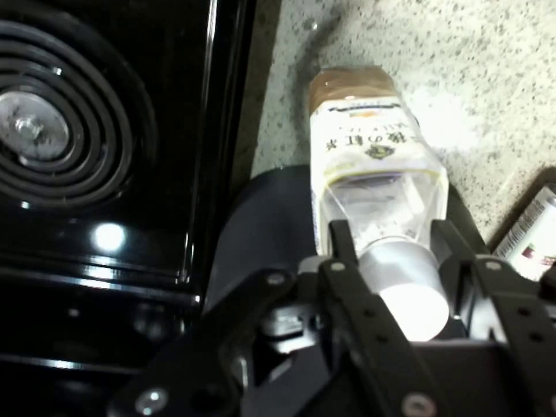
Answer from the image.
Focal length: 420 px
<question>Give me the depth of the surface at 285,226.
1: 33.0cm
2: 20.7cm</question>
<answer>1</answer>
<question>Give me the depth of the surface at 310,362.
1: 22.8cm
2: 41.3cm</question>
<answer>1</answer>
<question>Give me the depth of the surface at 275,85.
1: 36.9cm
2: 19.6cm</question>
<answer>1</answer>
